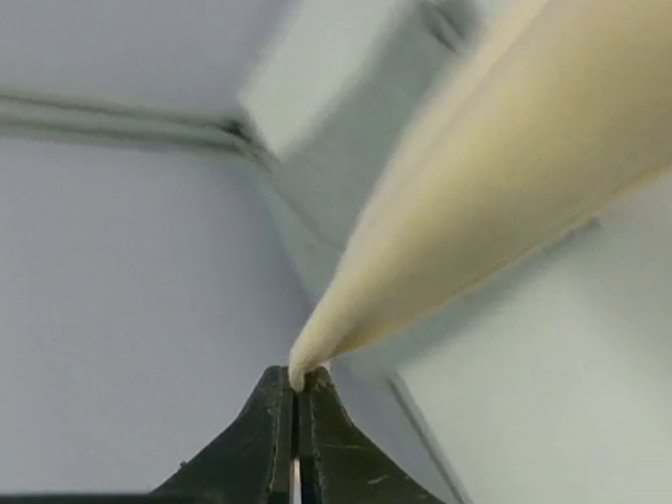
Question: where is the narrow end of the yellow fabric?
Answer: it's in between the two dark jaws.

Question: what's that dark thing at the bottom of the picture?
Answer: the jaws of a gripper

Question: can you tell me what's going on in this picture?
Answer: a dark gripper is pinching the end of some pale yellow fabric, with blurry white and grey surfaces behind it.

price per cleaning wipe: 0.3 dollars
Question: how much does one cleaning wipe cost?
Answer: one cleaning wipe costs 0.3 dollars.

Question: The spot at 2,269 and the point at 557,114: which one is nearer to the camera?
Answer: point at 557,114

